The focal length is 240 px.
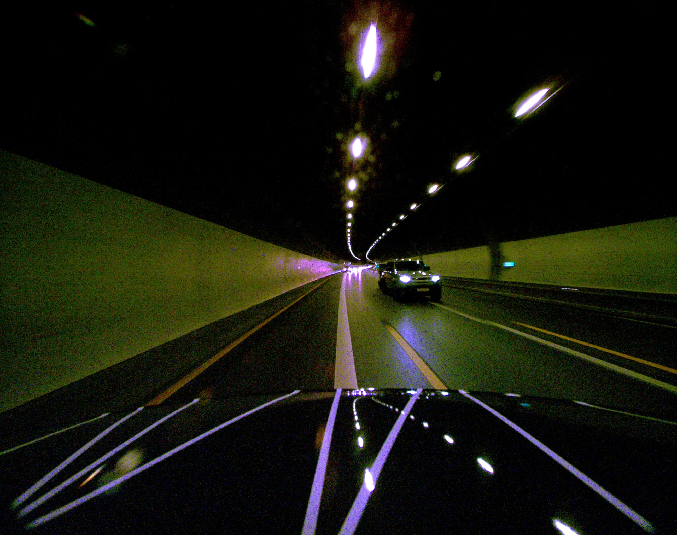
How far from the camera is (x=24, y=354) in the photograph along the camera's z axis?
3002 millimetres

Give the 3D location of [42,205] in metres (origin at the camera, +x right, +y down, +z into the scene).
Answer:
(-3.95, -0.86, 3.16)

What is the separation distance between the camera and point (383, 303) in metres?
10.3

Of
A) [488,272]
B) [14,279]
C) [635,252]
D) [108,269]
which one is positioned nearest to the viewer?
[14,279]

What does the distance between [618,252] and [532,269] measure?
493 cm

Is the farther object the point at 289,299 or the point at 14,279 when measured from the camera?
the point at 289,299

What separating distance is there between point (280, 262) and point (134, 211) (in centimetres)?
1099

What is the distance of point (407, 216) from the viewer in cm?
2854

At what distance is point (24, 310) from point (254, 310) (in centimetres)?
686

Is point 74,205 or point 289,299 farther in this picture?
point 289,299

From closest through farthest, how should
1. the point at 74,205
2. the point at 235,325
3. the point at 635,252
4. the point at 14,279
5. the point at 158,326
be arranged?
the point at 14,279
the point at 74,205
the point at 158,326
the point at 235,325
the point at 635,252

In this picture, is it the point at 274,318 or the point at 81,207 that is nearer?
the point at 81,207

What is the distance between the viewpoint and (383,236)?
49054 millimetres

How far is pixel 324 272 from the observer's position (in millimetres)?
43638

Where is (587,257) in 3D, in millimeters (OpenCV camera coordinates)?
(12901, -668, 12409)

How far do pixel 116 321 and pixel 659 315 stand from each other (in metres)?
11.5

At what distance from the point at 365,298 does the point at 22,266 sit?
10.6 m

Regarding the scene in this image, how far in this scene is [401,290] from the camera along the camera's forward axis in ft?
39.1

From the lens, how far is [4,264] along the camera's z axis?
9.49ft

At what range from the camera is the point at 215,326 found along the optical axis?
281 inches

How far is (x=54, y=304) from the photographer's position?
3396 millimetres

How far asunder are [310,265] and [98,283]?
25.0 m

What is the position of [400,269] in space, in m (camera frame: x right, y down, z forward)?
(3.62, -0.06, 14.30)
